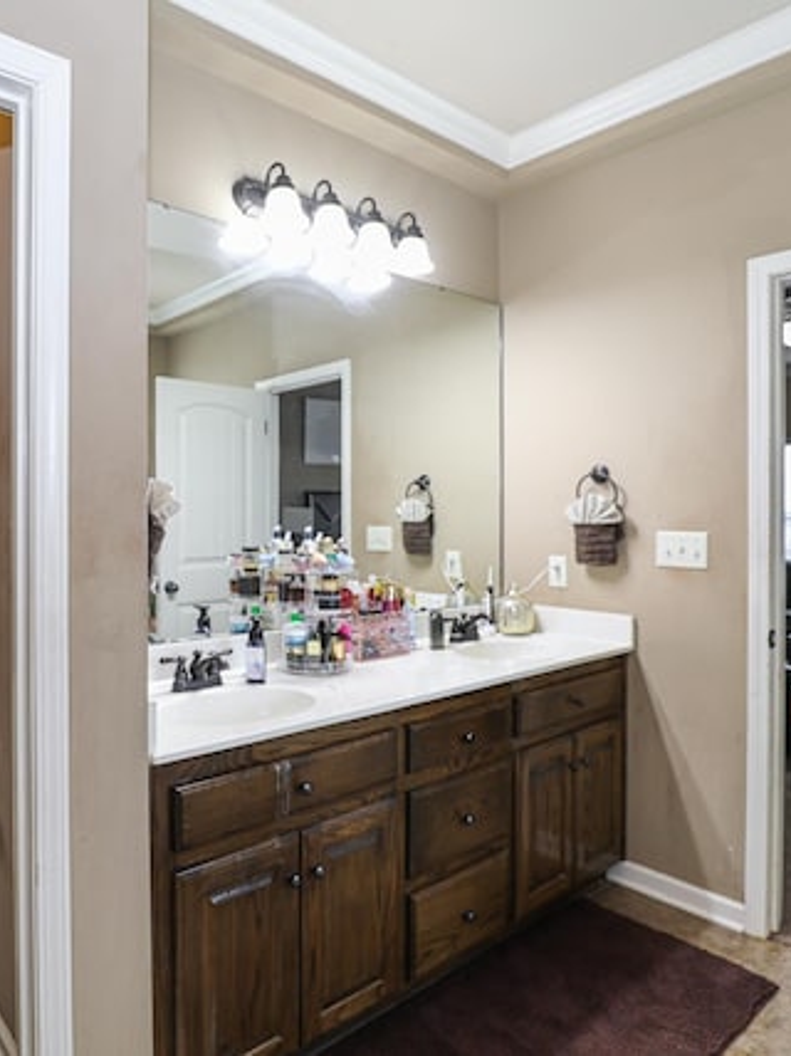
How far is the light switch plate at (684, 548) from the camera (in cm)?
248.2
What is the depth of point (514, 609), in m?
2.805
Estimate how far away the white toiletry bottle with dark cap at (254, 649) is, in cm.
206.8
